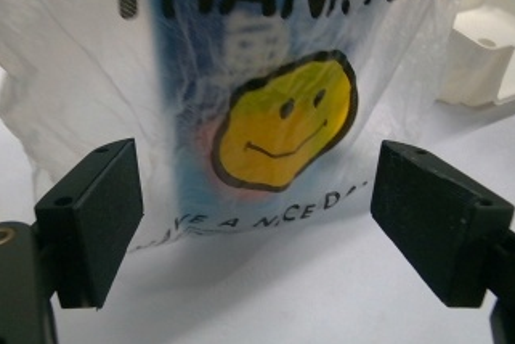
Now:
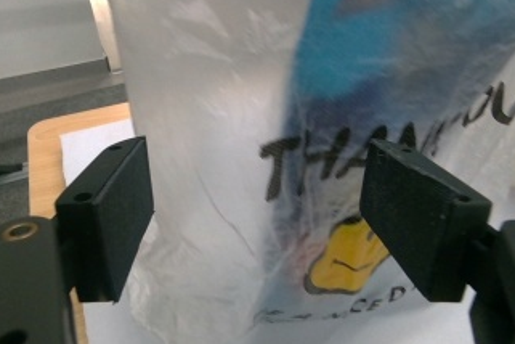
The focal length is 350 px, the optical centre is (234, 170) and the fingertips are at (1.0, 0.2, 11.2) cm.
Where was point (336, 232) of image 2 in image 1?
[239, 101]
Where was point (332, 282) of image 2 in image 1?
[251, 173]
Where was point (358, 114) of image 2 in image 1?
out of view
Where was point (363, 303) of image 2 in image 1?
[296, 209]
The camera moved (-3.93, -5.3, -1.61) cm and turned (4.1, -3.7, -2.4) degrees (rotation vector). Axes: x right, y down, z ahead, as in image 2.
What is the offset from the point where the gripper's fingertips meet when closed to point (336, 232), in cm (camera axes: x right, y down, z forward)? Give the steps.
Same point in image 1: (239, 101)
Lens distortion: small
With the camera's turn undone = (239, 101) rotated by (-4.1, 3.7, 2.4) degrees = (264, 127)
Shift in y = 127 - 232 = -105 px
Pixels from centre = 127 - 170 = -43 px
Depth = (focal length * move down - pixels from centre * move ahead) / shift = (350 * (-5.3) - (-43) * (-1.61)) / (-105) = (-1855 - 69.23) / (-105) = -1924.23 / (-105) = 18.3 cm
Right of the camera = (x - centre x) * depth / focal length = (336 - 234) * 18.3 / 350 = 5.3 cm
Down from the camera = (y - centre y) * depth / focal length = (232 - 170) * 18.3 / 350 = 3.2 cm
Offset = (right, down, depth) - fingertips = (5.3, 3.2, 18.3) - (1.0, 0.2, 11.2) = (4.3, 3.0, 7.1) cm
Would the fingertips close on that exact spot? no
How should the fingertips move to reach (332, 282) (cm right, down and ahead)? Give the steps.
Same point in image 1: (251, 173)
Lens distortion: small
With the camera's turn undone = (251, 173) rotated by (-4.1, 3.7, 2.4) degrees = (273, 199)
Shift in y = 199 - 282 = -83 px
Pixels from centre = 199 - 170 = 29 px
Depth = (focal length * move down - pixels from centre * move ahead) / shift = (350 * (-5.3) - 29 * (-1.61)) / (-83) = (-1855 - (-46.69)) / (-83) = -1808.31 / (-83) = 21.8 cm
Right of the camera = (x - centre x) * depth / focal length = (332 - 234) * 21.8 / 350 = 6.1 cm
Down from the camera = (y - centre y) * depth / focal length = (282 - 170) * 21.8 / 350 = 7.0 cm
Offset = (right, down, depth) - fingertips = (6.1, 7.0, 21.8) - (1.0, 0.2, 11.2) = (5.1, 6.8, 10.6) cm
Would the fingertips close on that exact spot? no
